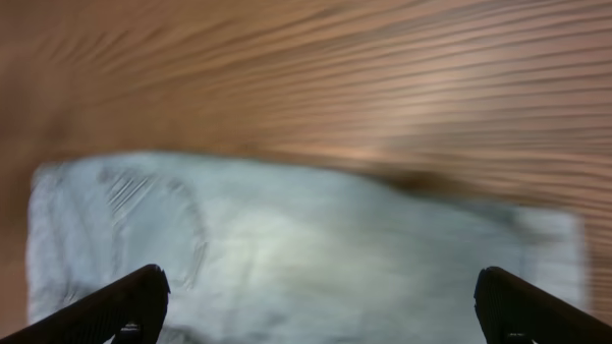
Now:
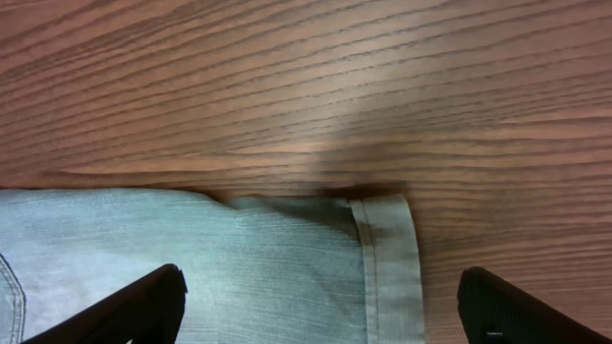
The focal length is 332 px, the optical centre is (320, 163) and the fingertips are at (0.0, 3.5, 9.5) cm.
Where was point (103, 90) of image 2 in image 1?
[305, 85]
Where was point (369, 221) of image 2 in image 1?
[530, 225]
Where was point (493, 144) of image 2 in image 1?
out of view
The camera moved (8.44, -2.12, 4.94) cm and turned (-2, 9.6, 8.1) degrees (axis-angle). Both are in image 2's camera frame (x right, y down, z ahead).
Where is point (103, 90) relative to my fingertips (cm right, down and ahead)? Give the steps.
Same point in image 1: (305, 85)
Lens distortion: small
With the camera's turn undone = (305, 85) rotated by (2, -9.6, -8.1) degrees = (236, 78)
Shift in x = 236 - 103 = 133 px
Pixels from centre = 236 - 320 = -84 px
Depth = (focal length · move right - pixels from centre · move ahead) / shift = (332 · 8.44 - (-84) · 4.94) / 133 = (2802.08 - (-414.96)) / 133 = 3217.04 / 133 = 24.2 cm
Right of the camera ≈ -16.1 cm
Down from the camera ≈ -5.4 cm
Offset = (right, down, depth) - fingertips = (-16.1, -5.4, 24.2) - (0.0, 3.5, 9.5) = (-16.1, -8.9, 14.7) cm
Between the fingers? no
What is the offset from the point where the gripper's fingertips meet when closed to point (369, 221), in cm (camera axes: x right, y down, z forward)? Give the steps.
Same point in image 1: (530, 225)
Lens distortion: small
With the camera's turn undone = (530, 225) rotated by (2, -9.6, -8.1) degrees = (463, 185)
Shift in x = 463 - 369 = 94 px
Pixels from centre = 463 - 320 = 143 px
Depth = (focal length · move right - pixels from centre · move ahead) / shift = (332 · 8.44 - 143 · 4.94) / 94 = (2802.08 - 706.42) / 94 = 2095.66 / 94 = 22.3 cm
Right of the camera = (x - centre x) · depth / focal length = (369 - 320) · 22.3 / 332 = 3.3 cm
Down from the camera = (y - centre y) · depth / focal length = (221 - 163) · 22.3 / 332 = 3.9 cm
Offset = (right, down, depth) - fingertips = (3.3, 3.9, 22.3) - (0.0, 3.5, 9.5) = (3.3, 0.4, 12.8) cm
Between the fingers? no
